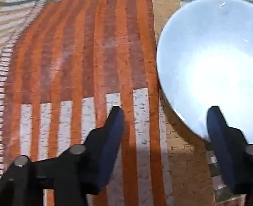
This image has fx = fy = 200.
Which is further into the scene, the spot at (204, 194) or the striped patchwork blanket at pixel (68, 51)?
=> striped patchwork blanket at pixel (68, 51)
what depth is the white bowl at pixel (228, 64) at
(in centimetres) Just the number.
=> 17.4
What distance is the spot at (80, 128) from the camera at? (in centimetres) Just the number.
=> 16.6
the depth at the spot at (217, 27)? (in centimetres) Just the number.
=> 17.2
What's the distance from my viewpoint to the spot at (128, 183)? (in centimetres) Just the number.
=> 14.5
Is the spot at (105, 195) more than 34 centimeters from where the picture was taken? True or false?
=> False.
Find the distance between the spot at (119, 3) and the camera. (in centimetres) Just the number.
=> 21.3
